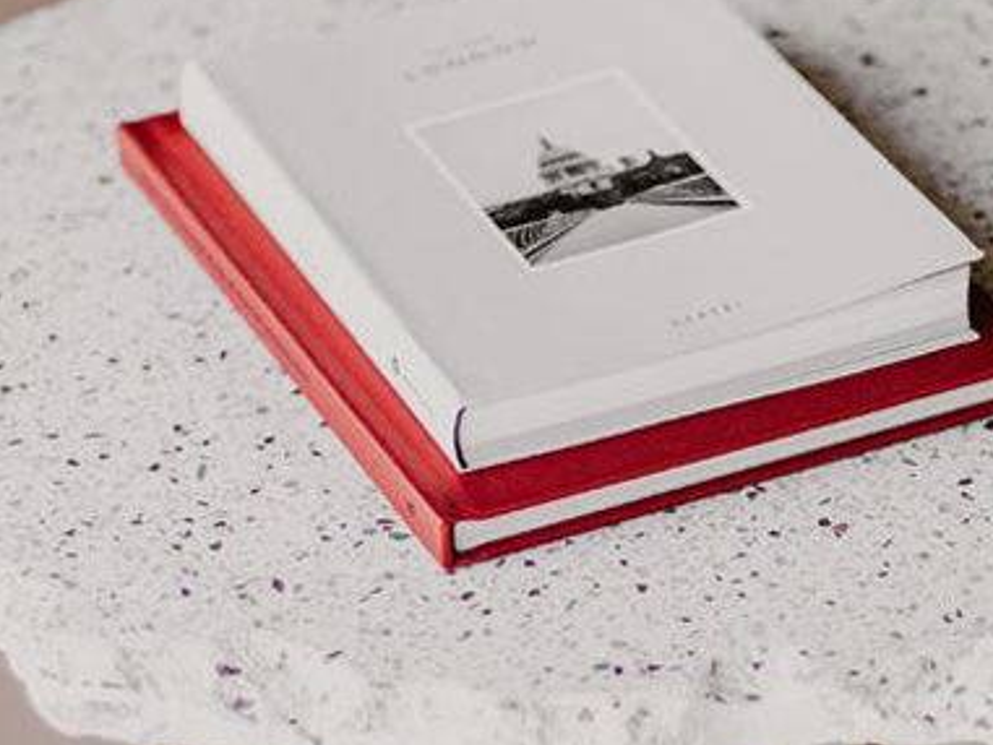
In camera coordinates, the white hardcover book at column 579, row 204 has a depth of 1.34 m.
